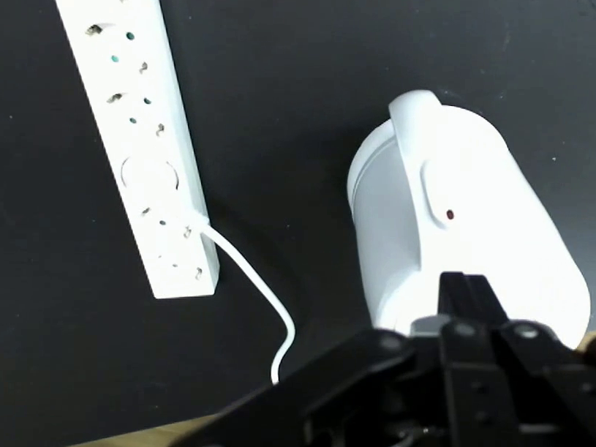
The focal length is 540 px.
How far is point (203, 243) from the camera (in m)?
0.42
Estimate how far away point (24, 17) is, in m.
0.35
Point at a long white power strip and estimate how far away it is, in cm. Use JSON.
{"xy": [111, 12], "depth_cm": 32.4}
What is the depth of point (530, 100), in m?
0.41
